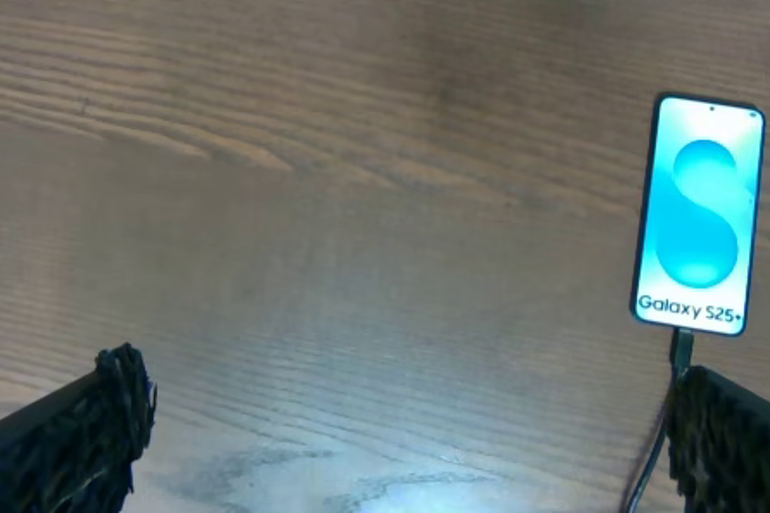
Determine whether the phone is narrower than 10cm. yes
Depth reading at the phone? 38.0cm
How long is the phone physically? 15.6cm
